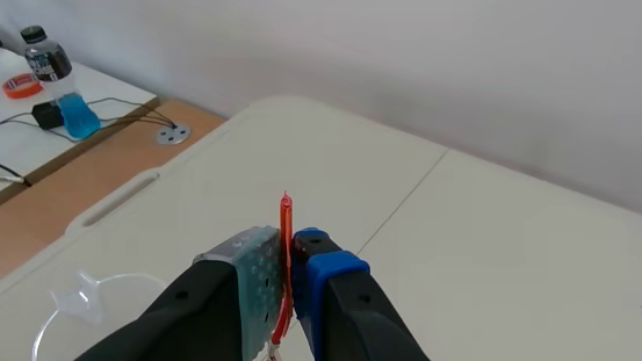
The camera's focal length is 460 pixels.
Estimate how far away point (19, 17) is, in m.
1.271
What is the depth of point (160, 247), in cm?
45.8
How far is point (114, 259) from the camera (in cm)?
44.9
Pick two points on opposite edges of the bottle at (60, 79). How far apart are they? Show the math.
Actual span ≈ 6.3 cm
Edge pixels: (44, 88), (72, 74)
Span in pixels = √((72 - 44)² + (88 - 74)²) = 31 px
